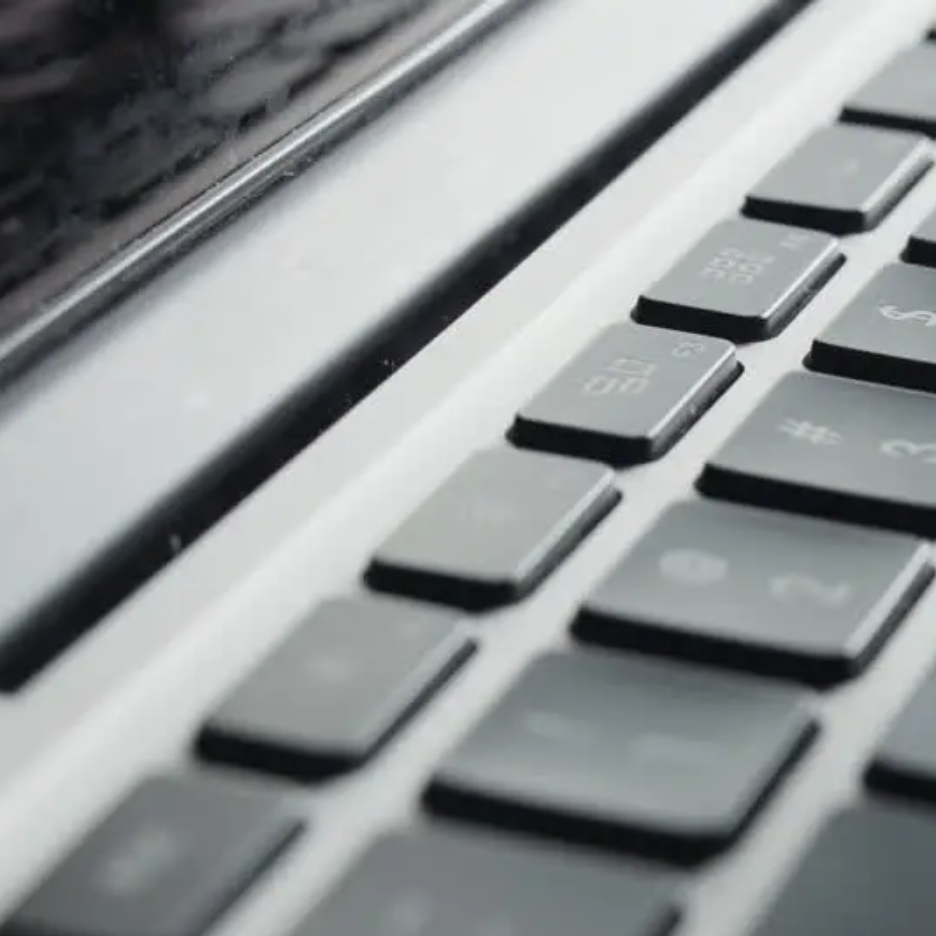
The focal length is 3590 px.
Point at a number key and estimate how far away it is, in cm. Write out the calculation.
Pixel: (757, 592)
Opposite edges: (596, 592), (921, 592)
Apparent span = 921 - 596 = 325 px
Actual span ≈ 1.5 cm
Depth = focal length × actual span / apparent span = 3590 × 1.5 / 325 = 16.6 cm
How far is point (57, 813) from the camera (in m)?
0.152
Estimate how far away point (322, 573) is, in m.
0.167
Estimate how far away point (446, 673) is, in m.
0.158
